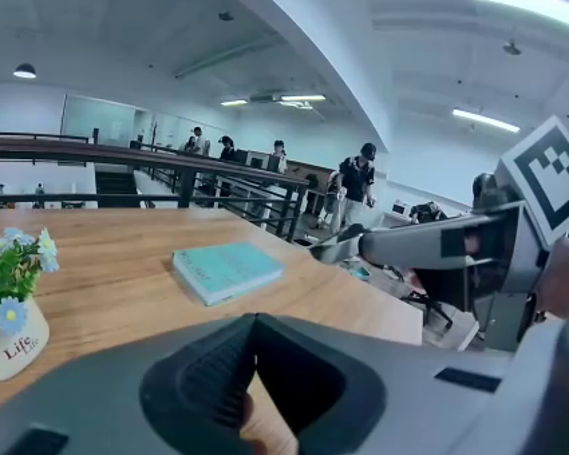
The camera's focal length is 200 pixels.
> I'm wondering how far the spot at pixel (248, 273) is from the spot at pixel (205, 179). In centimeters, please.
Approx. 317 cm
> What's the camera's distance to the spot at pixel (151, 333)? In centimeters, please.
Approx. 25 cm
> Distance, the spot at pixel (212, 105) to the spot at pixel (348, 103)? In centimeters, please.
Approx. 490 cm
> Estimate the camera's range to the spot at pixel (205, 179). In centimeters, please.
Approx. 322 cm
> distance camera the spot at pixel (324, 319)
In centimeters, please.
Approx. 43 cm
